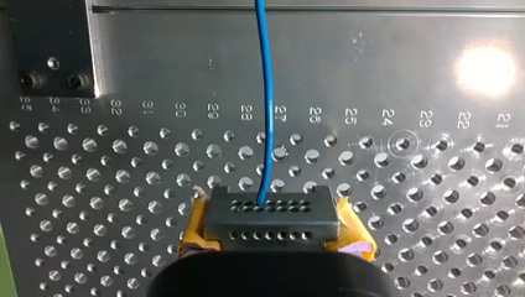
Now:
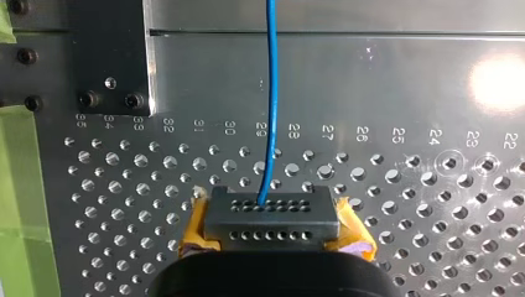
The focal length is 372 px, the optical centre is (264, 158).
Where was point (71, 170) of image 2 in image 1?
[18, 156]
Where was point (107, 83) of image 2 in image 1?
[50, 63]
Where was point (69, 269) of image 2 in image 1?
[23, 258]
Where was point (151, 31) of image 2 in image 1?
[94, 8]
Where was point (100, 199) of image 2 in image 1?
[50, 186]
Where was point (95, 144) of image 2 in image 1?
[42, 128]
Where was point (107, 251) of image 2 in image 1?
[60, 240]
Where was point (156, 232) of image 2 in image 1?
[109, 219]
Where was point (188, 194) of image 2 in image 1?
[141, 180]
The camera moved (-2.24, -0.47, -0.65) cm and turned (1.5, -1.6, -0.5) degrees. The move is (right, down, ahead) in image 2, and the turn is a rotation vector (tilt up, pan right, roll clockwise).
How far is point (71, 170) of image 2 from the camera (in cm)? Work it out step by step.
Match in image 1: (18, 156)
Lens distortion: small
Without the rotation = (18, 156) rotated by (-1.5, 1.6, 0.5) degrees = (33, 164)
Shift in x = 33 - 71 = -38 px
Pixels from centre = 33 - 264 = -231 px
Depth = (focal length · move right - pixels from centre · move ahead) / shift = (372 · (-2.24) - (-231) · (-0.65)) / (-38) = (-833.28 - 150.15) / (-38) = -983.43 / (-38) = 25.9 cm
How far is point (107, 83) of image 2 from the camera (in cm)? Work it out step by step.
Match in image 1: (50, 63)
Lens distortion: small
Without the rotation = (50, 63) rotated by (-1.5, 1.6, 0.5) degrees = (66, 73)
Shift in x = 66 - 107 = -41 px
Pixels from centre = 66 - 264 = -198 px
Depth = (focal length · move right - pixels from centre · move ahead) / shift = (372 · (-2.24) - (-198) · (-0.65)) / (-41) = (-833.28 - 128.7) / (-41) = -961.98 / (-41) = 23.5 cm
